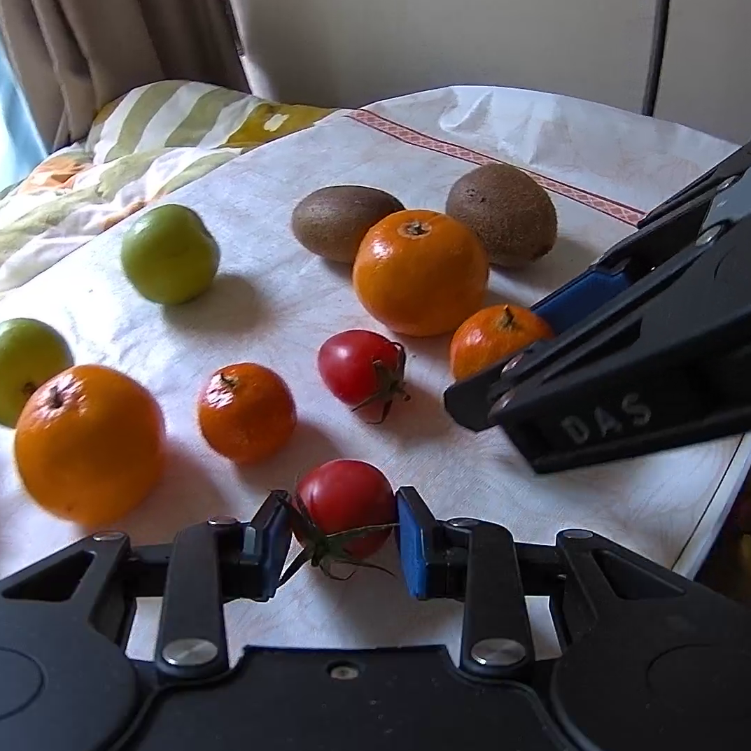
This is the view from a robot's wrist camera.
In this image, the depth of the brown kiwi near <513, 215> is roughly 228 millimetres.
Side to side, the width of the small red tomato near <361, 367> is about 38 millimetres.
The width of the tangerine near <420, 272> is 56 millimetres.
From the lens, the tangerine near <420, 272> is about 202 millimetres away.
